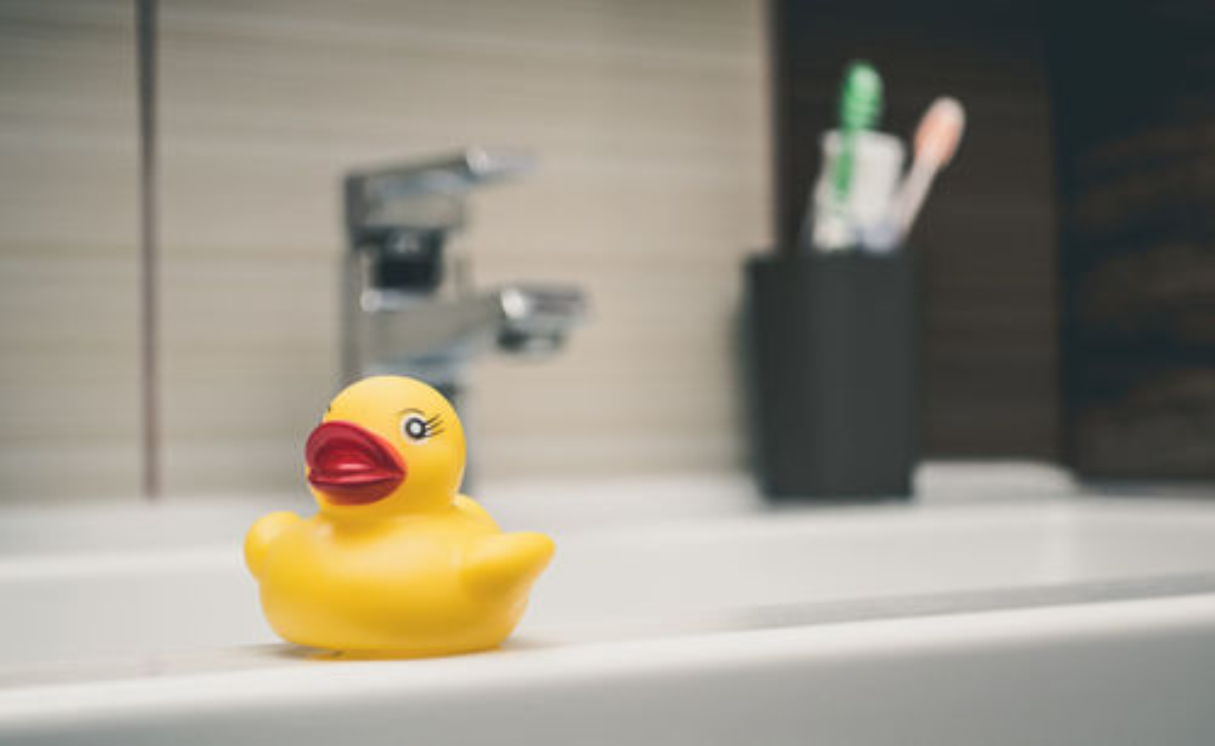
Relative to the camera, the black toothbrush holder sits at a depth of 28.4 in.
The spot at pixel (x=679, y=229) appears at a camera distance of 30.4 in.
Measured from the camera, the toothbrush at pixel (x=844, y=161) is 28.4 in away.
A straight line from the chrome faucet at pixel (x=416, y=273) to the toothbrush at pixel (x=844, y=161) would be 6.8 in long.
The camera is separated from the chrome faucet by 26.8 in.
